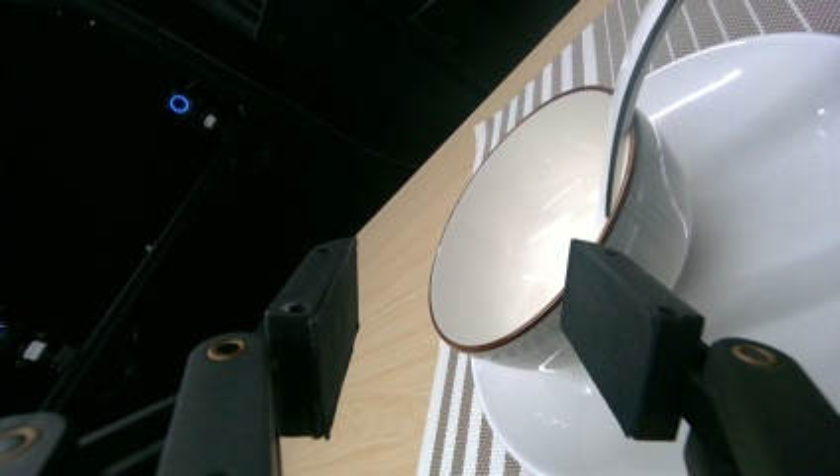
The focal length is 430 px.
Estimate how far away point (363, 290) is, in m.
0.562
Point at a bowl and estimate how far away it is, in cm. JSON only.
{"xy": [529, 205], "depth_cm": 21.3}
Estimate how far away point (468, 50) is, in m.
1.491
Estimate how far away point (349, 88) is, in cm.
153.9
